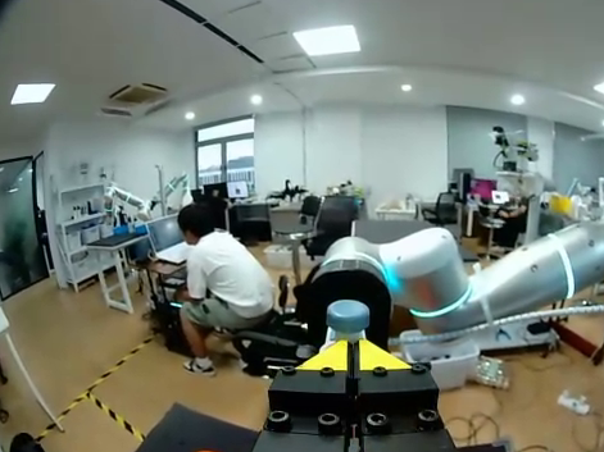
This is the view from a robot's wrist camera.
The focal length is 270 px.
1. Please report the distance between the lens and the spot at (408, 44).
88.9 in
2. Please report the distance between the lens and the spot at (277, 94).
155.6 in
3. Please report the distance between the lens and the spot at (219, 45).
89.0 in
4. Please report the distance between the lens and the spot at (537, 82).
87.1 in
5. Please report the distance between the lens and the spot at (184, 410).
18.0 in
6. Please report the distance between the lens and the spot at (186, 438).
14.9 in
